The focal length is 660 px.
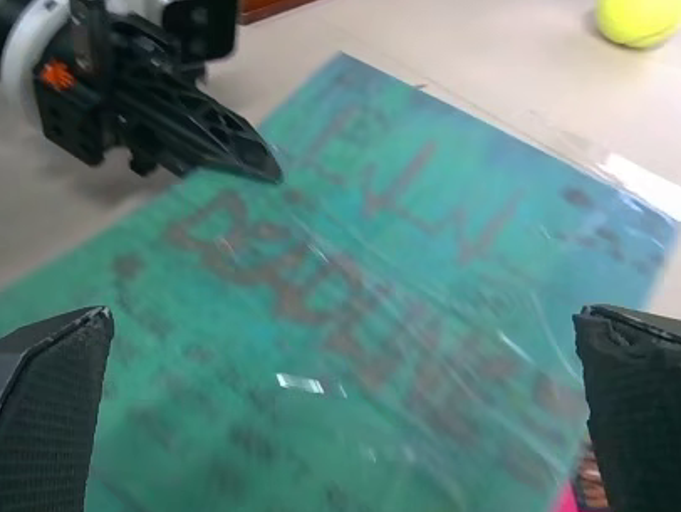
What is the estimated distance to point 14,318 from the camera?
0.816ft

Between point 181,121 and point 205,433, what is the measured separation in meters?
0.13

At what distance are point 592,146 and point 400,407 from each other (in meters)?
0.23

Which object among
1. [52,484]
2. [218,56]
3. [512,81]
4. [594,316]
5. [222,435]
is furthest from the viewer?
[512,81]

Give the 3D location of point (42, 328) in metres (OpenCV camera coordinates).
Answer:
(-0.040, 0.010, 0.085)

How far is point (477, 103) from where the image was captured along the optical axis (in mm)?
414

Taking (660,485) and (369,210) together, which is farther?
(369,210)

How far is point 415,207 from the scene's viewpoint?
0.33 metres

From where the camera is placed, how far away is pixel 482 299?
294mm

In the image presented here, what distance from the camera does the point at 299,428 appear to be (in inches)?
9.21

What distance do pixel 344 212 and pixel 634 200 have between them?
0.16 metres

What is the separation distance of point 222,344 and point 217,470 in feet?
0.17

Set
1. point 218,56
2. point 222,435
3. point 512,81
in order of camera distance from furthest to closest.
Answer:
point 512,81
point 218,56
point 222,435

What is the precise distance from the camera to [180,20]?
29.2cm

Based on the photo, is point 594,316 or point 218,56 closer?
point 594,316

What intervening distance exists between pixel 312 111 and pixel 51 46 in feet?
0.50

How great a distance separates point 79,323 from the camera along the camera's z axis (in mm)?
89

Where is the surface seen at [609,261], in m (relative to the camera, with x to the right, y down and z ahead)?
(0.128, 0.002, 0.328)

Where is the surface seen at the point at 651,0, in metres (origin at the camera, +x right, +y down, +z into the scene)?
(0.220, -0.181, 0.490)

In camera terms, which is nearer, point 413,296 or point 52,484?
point 52,484

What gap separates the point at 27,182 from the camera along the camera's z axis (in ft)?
1.00

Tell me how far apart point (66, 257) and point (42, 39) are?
91mm

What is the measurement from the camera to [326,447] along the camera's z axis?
23.1cm
